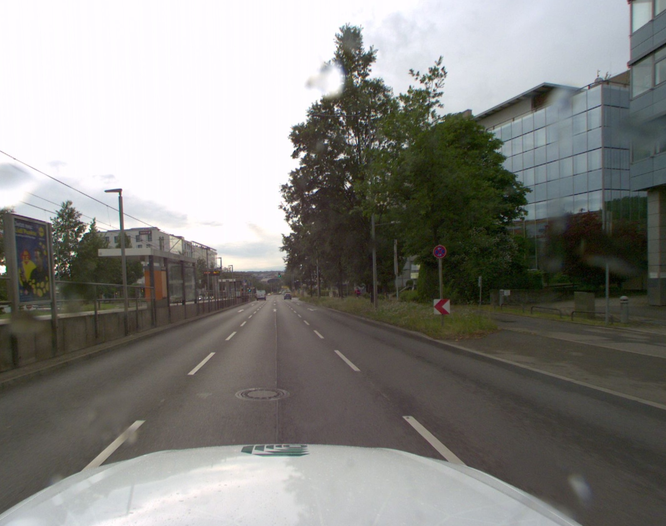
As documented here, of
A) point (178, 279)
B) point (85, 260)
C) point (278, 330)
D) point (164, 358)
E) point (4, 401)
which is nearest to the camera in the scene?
point (4, 401)

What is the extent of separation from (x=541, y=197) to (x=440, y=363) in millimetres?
41697

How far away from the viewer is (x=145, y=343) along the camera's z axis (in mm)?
11990

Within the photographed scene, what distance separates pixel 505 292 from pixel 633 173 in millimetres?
8728

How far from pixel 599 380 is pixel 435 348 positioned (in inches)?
166

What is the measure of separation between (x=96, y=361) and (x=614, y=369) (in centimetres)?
1067

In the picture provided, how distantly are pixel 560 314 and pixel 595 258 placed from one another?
2145 cm

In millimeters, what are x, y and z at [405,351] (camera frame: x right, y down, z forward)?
(1756, 2267, 10718)

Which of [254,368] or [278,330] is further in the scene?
[278,330]

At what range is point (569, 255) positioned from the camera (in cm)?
3466

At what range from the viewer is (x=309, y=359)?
30.7 ft

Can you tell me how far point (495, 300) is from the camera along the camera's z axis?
90.1 ft

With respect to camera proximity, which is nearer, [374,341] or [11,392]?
[11,392]

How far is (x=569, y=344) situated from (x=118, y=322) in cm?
1333

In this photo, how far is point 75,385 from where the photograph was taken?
6.39m

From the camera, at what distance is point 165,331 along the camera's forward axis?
52.6ft

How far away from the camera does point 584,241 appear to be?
35.1m

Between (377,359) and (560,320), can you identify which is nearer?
(377,359)

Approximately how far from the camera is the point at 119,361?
343 inches

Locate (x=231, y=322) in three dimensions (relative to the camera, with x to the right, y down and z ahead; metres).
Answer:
(-5.62, 3.18, 21.06)

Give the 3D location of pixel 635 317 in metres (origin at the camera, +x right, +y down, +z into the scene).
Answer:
(12.41, 2.37, 19.23)

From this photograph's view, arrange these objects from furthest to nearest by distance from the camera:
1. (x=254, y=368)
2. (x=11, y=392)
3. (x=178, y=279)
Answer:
(x=178, y=279), (x=254, y=368), (x=11, y=392)

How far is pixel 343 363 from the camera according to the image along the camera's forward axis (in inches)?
344
